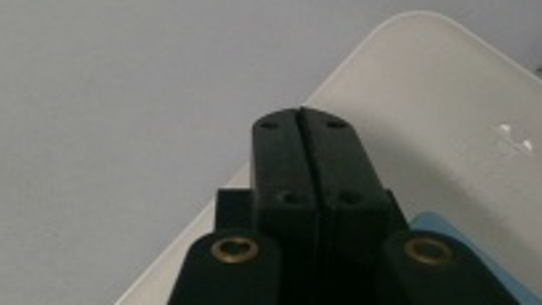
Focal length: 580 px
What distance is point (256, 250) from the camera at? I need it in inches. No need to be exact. Its depth is about 3 inches.
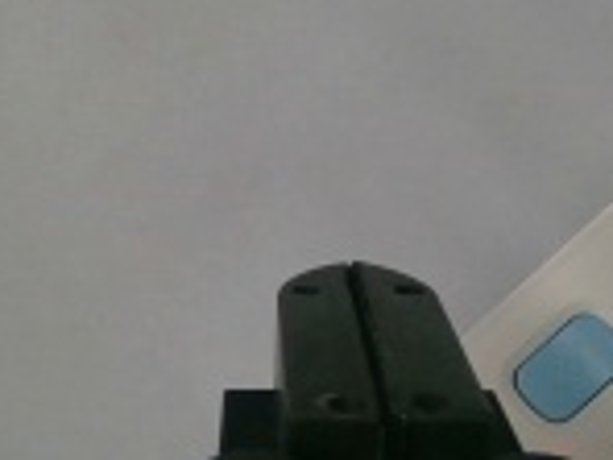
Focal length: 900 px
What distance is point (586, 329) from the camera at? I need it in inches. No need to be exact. Its depth is about 6 inches.
